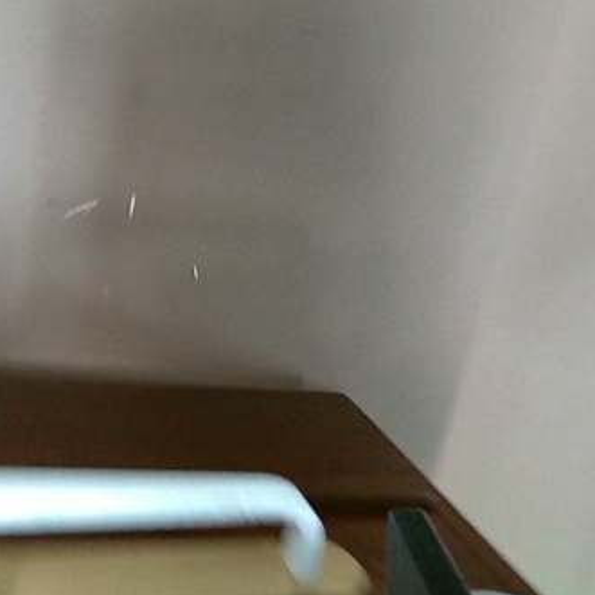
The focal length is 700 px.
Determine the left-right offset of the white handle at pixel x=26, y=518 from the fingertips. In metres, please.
left by 0.05 metres
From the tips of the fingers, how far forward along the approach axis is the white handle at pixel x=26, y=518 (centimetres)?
4 centimetres
